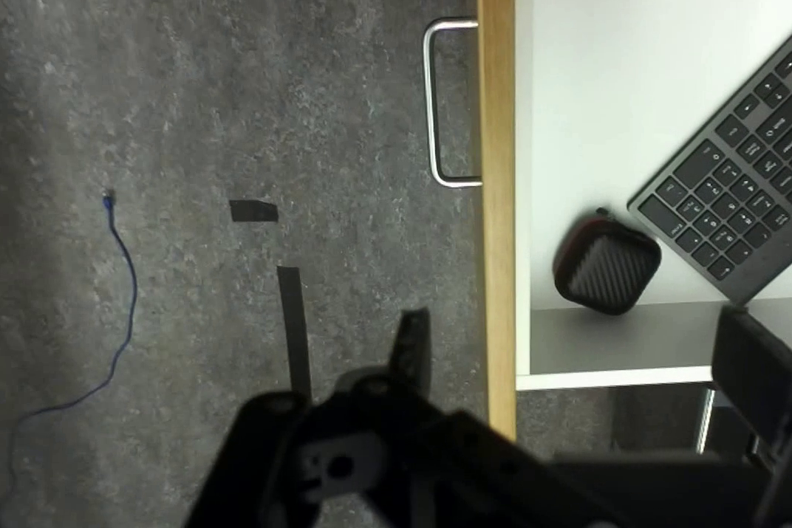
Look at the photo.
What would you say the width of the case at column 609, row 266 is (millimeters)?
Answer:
Best guess: 74 millimeters.
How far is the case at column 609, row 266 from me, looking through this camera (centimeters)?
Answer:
It's about 41.3 centimeters away.
